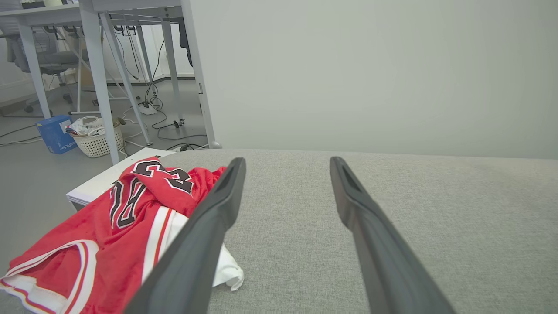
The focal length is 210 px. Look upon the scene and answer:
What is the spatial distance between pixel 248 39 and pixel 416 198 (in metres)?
0.56

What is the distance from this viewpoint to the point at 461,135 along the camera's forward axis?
0.62 meters

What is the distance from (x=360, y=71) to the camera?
1.920ft

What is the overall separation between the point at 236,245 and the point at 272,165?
0.19 metres

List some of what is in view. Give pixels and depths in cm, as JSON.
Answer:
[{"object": "white basket", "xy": [95, 140], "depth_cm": 118.4}, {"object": "blue box", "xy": [55, 133], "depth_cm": 122.5}]

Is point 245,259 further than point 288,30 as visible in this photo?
No

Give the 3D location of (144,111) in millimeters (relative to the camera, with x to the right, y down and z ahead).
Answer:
(-1177, -340, 1857)

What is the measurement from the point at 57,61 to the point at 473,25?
278.9cm

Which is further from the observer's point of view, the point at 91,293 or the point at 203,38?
the point at 203,38

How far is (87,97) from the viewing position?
85.28 inches

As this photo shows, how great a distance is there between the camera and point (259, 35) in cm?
58.6

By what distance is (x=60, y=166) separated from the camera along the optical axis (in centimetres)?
117.3

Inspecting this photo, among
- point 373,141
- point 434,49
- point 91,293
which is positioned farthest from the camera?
point 373,141

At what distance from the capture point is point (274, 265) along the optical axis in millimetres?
242

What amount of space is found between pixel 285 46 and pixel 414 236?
53.4 cm

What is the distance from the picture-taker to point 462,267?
229 mm

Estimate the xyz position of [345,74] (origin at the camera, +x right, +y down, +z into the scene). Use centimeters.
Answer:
(18.9, -21.3, 59.7)

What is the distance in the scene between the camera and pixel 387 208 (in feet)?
1.01
